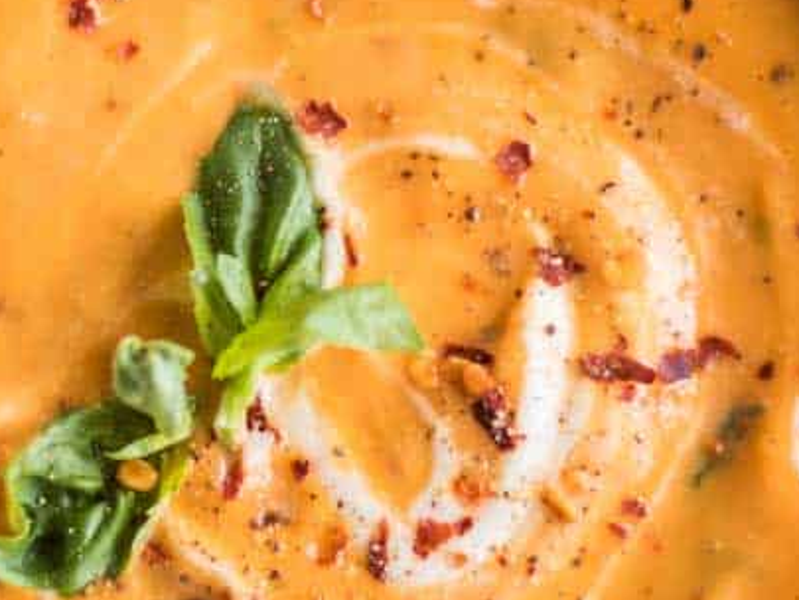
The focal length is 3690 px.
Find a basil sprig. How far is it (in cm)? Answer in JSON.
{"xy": [269, 265], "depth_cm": 41.9}
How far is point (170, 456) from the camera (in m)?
0.423
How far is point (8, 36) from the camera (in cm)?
43.3
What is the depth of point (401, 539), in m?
0.433
